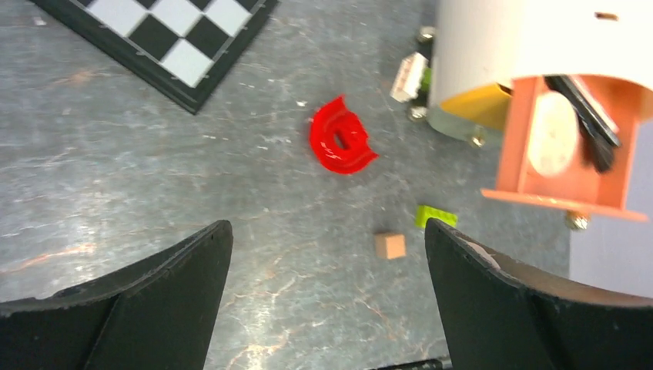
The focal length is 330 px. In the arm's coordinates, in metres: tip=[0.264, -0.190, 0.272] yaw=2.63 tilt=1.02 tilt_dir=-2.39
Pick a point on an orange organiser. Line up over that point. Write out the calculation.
Orange organiser: at (577, 190)
Going straight down, the gripper lands at: (230, 215)
Error right in the picture ≈ 0.369 m
Error up in the picture ≈ 0.026 m
Picture right, in the arm's axes = (cos(yaw), sin(yaw)) = (cos(2.63), sin(2.63)) = (-0.872, 0.490)
Picture up, in the arm's axes = (-sin(yaw), cos(yaw)) = (-0.490, -0.872)
Move = error right × picture right + error up × picture up = 0.369 × (-0.872, 0.490) + 0.026 × (-0.490, -0.872) = (-0.335, 0.158) m
Target = tip + move = (0.264, -0.190) + (-0.335, 0.158) = (-0.071, -0.032) m
Length of the move = √((-0.335)² + 0.158²) = 0.370 m
Lined up already (within 0.02 m)? 0.370 ≥ 0.02, so no
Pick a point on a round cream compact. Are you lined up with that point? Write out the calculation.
Round cream compact: at (554, 126)
Going straight down, the gripper lands at: (230, 215)
Error right in the picture ≈ 0.293 m
Error up in the picture ≈ 0.090 m
Picture right, in the arm's axes = (cos(yaw), sin(yaw)) = (cos(2.63), sin(2.63)) = (-0.872, 0.490)
Picture up, in the arm's axes = (-sin(yaw), cos(yaw)) = (-0.490, -0.872)
Move = error right × picture right + error up × picture up = 0.293 × (-0.872, 0.490) + 0.090 × (-0.490, -0.872) = (-0.300, 0.065) m
Target = tip + move = (0.264, -0.190) + (-0.300, 0.065) = (-0.036, -0.125) m
Length of the move = √((-0.300)² + 0.065²) = 0.307 m
Lined up (within 0.02 m)? 0.307 ≥ 0.02, so no
